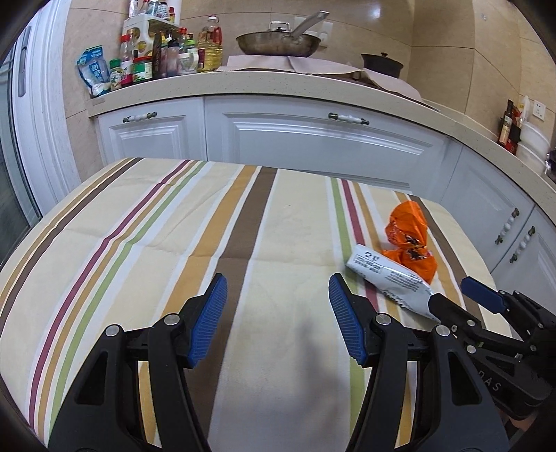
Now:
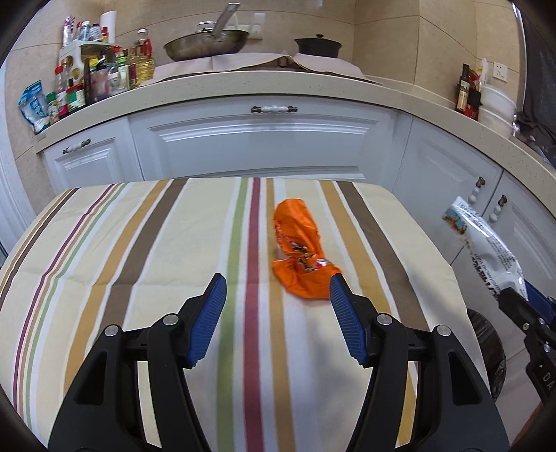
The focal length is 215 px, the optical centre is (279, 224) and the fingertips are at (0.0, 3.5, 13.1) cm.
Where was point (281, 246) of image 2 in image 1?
[395, 238]
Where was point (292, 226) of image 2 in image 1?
[409, 223]
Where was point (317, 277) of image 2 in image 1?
[425, 263]
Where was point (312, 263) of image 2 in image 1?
[423, 252]
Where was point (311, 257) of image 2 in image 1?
[422, 248]
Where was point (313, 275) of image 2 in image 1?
[421, 262]
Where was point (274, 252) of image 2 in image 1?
[377, 244]
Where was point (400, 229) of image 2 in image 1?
[457, 241]
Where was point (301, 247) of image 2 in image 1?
[414, 239]
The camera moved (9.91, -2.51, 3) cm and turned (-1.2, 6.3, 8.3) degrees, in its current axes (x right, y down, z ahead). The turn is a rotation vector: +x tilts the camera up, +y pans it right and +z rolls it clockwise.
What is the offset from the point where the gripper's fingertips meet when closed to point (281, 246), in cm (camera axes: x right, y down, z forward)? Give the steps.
Match in image 1: (395, 238)
Lens distortion: too large to triangulate
Estimated depth: about 18.7 cm
Right of the camera = (x - centre x) * depth / focal length = (281 - 279) * 18.7 / 215 = 0.2 cm
Down from the camera = (y - centre y) * depth / focal length = (246 - 224) * 18.7 / 215 = 1.9 cm
Offset = (right, down, depth) - fingertips = (0.2, 1.9, 18.7) - (0.0, 3.5, 13.1) = (0.2, -1.6, 5.6) cm
Is that point where the fingertips would close? no
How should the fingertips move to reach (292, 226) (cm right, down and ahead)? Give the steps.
Match in image 1: (409, 223)
Lens distortion: too large to triangulate
Estimated depth: about 17.5 cm
Right of the camera = (x - centre x) * depth / focal length = (292 - 279) * 17.5 / 215 = 1.1 cm
Down from the camera = (y - centre y) * depth / focal length = (226 - 224) * 17.5 / 215 = 0.2 cm
Offset = (right, down, depth) - fingertips = (1.1, 0.2, 17.5) - (0.0, 3.5, 13.1) = (1.1, -3.3, 4.4) cm
Is that point where the fingertips would close? no
